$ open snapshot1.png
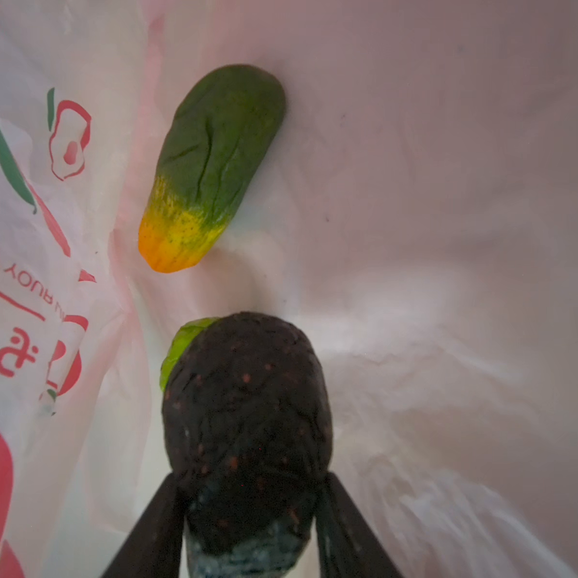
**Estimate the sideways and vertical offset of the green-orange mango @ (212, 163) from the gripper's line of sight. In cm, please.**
left by 1.6 cm and up by 7.3 cm

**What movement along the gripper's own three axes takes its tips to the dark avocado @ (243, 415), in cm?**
left by 0.1 cm, up by 3.0 cm and back by 0.3 cm

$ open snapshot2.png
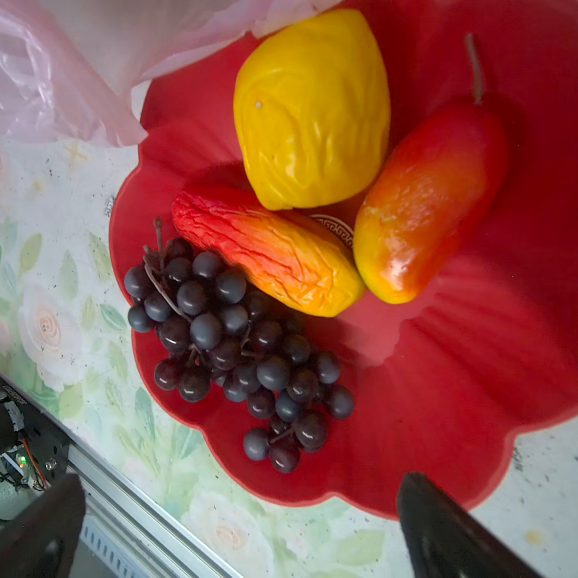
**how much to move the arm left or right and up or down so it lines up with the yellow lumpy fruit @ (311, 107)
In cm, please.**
right by 2.8 cm and up by 9.5 cm

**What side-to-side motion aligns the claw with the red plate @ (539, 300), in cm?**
right by 12.5 cm

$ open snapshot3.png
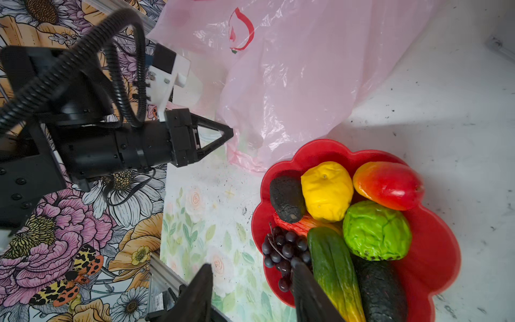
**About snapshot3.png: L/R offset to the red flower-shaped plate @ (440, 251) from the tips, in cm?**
right by 19.8 cm

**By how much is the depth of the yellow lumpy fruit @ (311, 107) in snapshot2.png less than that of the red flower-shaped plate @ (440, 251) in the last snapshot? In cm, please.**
6.7 cm

